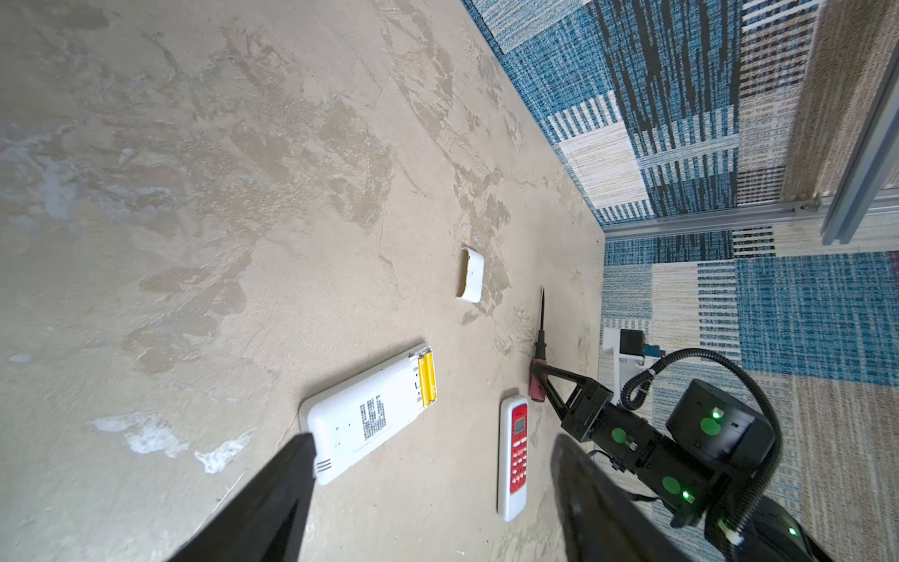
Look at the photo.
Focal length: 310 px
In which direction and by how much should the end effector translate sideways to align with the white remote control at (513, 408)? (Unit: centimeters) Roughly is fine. Approximately 11 cm right.
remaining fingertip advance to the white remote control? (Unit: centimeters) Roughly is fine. I'd say 22 cm.
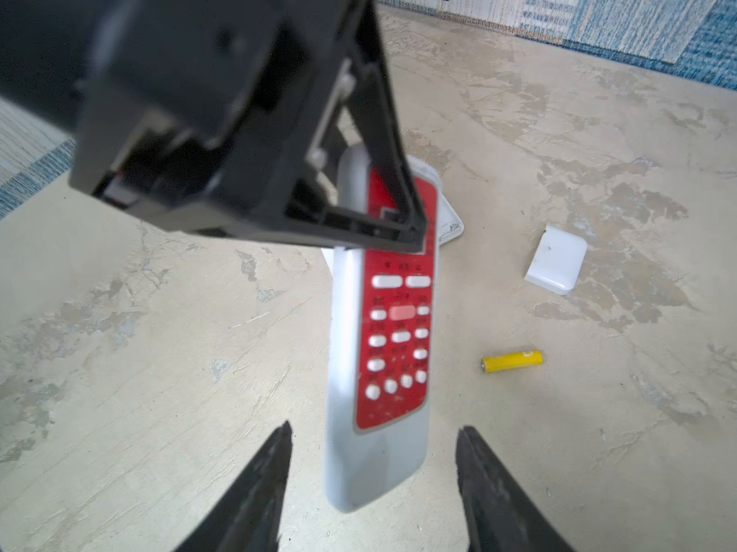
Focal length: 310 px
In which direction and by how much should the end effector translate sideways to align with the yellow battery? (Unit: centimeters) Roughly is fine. Approximately 11 cm right.
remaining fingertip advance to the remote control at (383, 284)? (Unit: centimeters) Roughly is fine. I'd say 5 cm.
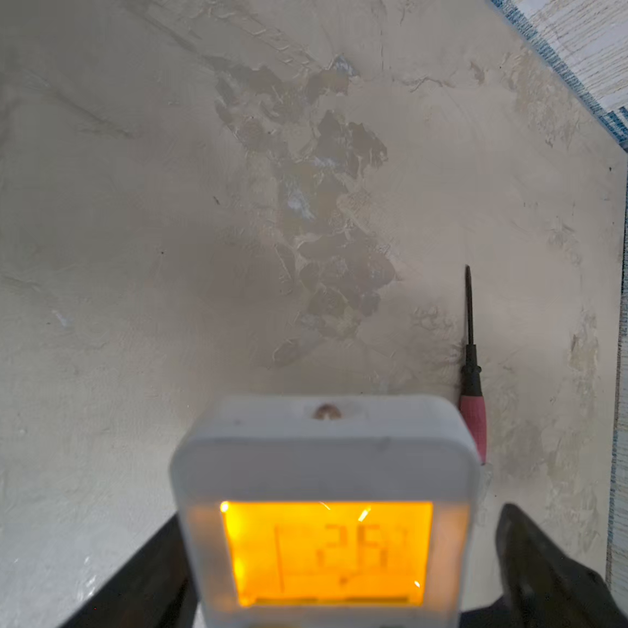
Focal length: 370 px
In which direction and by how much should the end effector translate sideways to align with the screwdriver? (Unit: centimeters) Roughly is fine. Approximately 11 cm right.
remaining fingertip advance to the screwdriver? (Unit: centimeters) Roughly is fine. I'd say 19 cm.
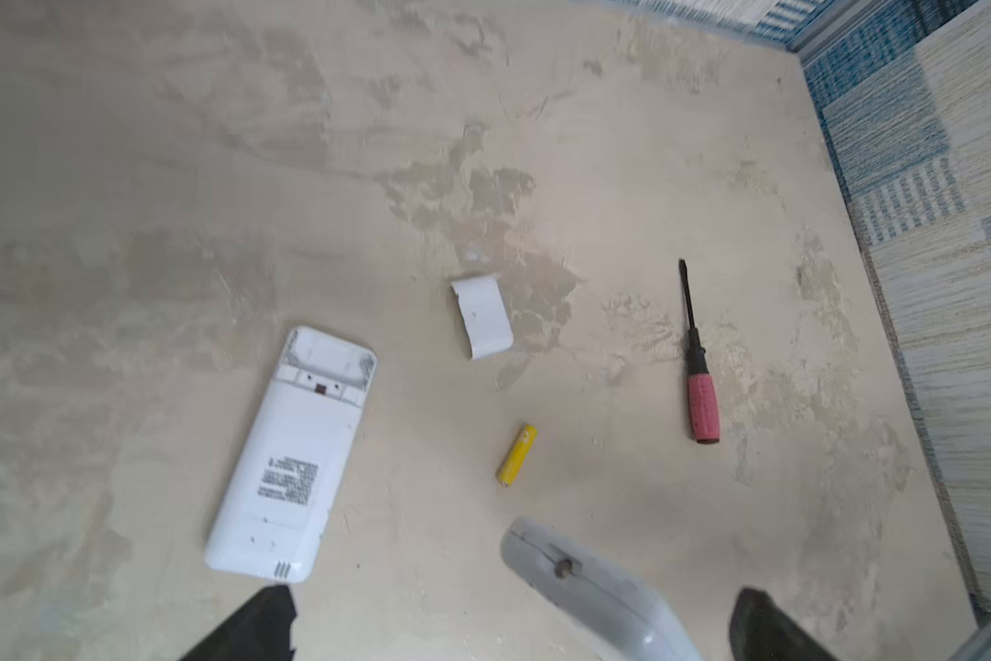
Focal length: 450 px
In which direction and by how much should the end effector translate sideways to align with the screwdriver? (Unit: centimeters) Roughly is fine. Approximately 17 cm right.
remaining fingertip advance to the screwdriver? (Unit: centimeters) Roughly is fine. I'd say 26 cm.
